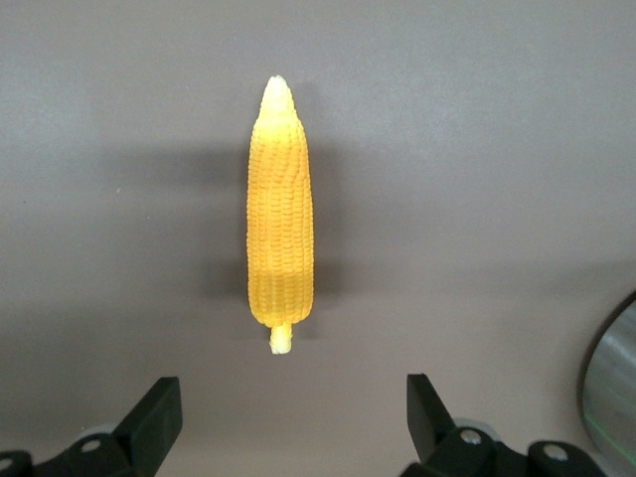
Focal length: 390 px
**How far does the hand need to go straight ahead to be even with the corn?**
0.112 metres

**Should the hand be moved left or right to match up with the corn?**
left

**camera view, up or down, to get the fingers pointed at the corn**
up

